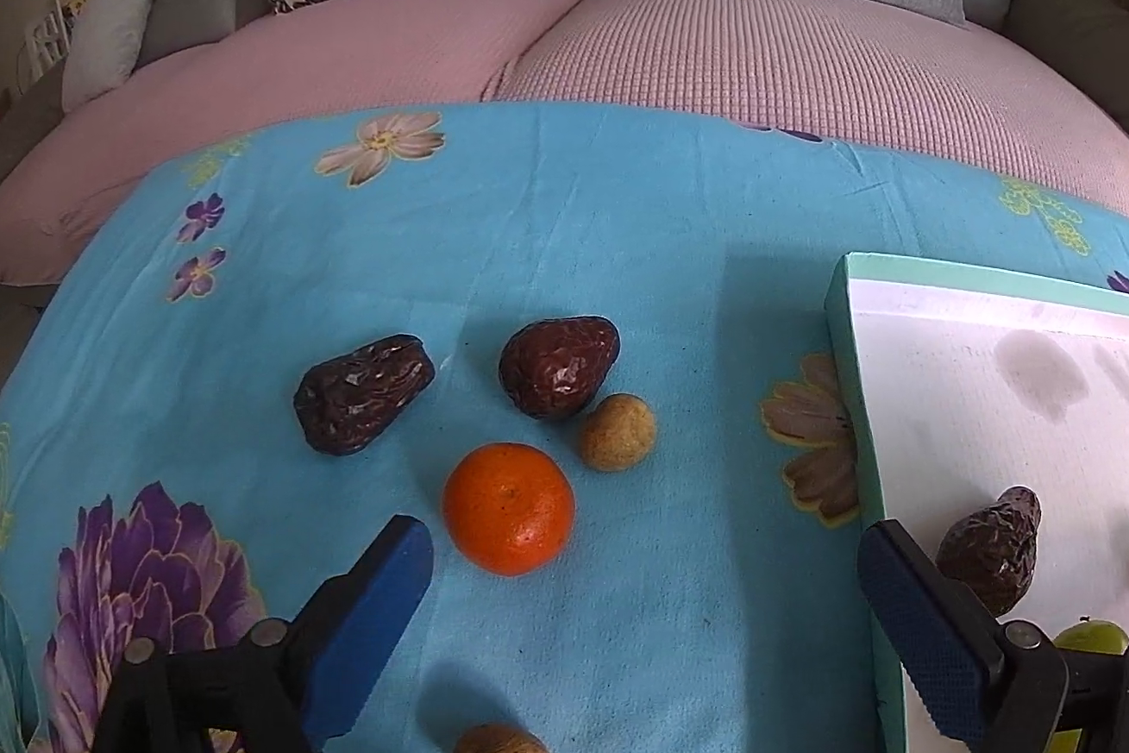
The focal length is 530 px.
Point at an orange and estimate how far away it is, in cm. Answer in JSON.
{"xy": [509, 500], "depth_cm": 13.4}
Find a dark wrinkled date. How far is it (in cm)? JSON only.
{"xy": [351, 396], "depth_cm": 15.7}
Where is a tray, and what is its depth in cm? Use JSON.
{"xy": [978, 379], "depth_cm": 18.7}
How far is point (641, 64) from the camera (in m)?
0.358
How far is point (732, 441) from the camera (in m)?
0.176
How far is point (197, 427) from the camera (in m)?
0.166
